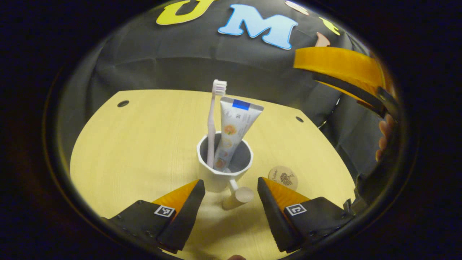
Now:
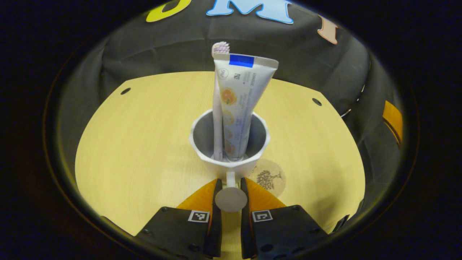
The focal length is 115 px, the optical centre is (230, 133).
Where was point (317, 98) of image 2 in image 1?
[299, 116]
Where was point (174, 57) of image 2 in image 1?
[176, 73]
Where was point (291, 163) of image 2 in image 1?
[294, 165]
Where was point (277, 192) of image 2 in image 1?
[293, 187]
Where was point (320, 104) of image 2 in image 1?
[302, 121]
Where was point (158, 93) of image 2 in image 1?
[167, 110]
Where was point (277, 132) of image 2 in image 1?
[280, 145]
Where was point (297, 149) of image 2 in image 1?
[295, 156]
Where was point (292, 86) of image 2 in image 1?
[278, 106]
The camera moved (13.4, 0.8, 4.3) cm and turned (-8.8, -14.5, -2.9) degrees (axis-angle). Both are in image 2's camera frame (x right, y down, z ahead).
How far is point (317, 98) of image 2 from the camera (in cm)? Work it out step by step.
In image 1: (299, 116)
Lens distortion: too large to triangulate
Depth ~ 40.8 cm
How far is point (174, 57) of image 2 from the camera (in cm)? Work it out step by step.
In image 1: (176, 73)
Lens distortion: too large to triangulate
Depth ~ 38.7 cm
